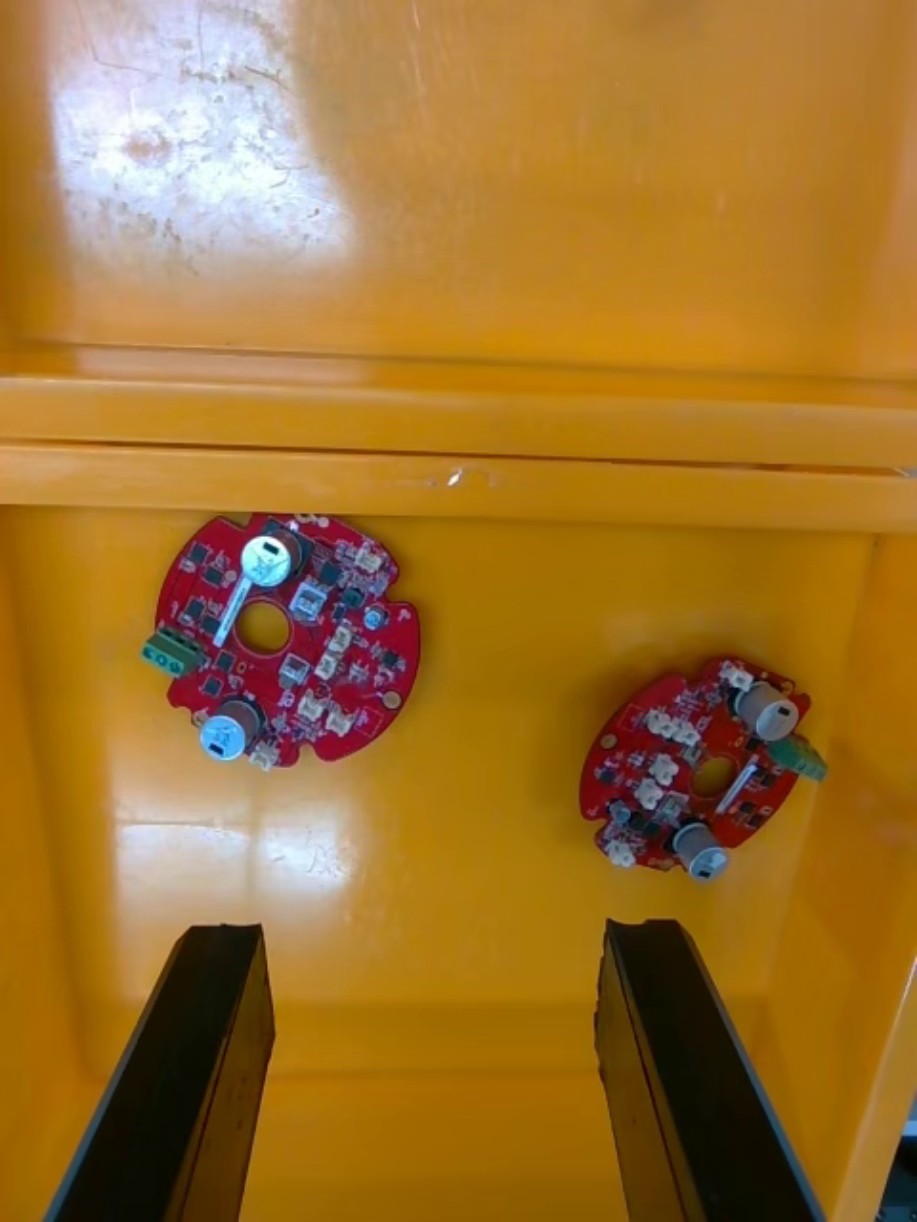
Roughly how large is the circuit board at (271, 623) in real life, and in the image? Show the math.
Actual span ~ 9.1 cm
Opposite edges: (174, 561), (400, 707)
Span in pixels = sqrt((400 - 174)**2 + (707 - 561)**2) = 269 px
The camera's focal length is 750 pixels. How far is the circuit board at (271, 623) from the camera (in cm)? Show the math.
Distance = focal length * actual span / span in pixels = 750 * 9.1 / 269 = 25.4 cm
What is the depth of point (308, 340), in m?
0.234
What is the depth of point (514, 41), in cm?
21.0
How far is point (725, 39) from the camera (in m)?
0.212
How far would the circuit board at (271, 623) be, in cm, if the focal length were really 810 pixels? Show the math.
Distance = focal length * actual span / span in pixels = 810 * 9.1 / 269 = 27.4 cm
